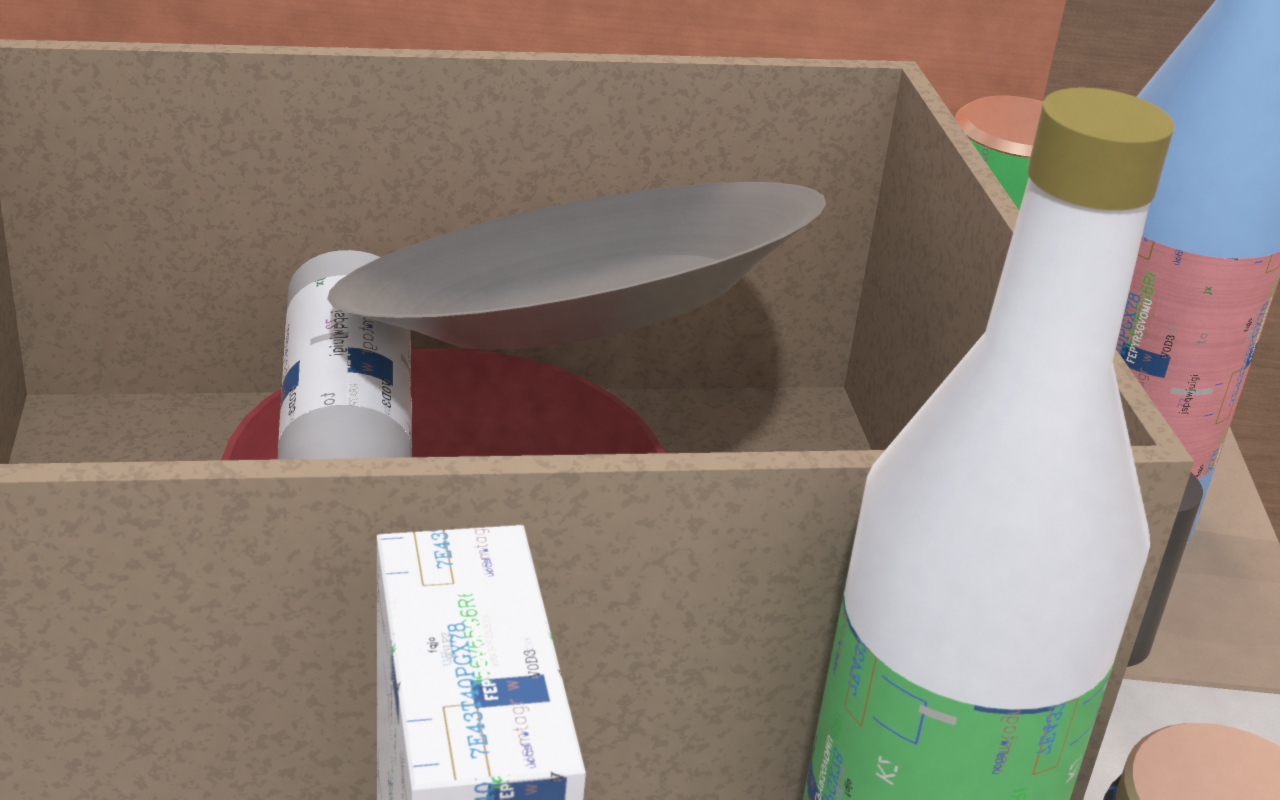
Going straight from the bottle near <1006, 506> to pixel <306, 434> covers 294 millimetres.
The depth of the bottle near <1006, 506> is 420 millimetres.
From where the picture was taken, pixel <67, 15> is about 1208 millimetres away.
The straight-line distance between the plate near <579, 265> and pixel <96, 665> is 282 millimetres.
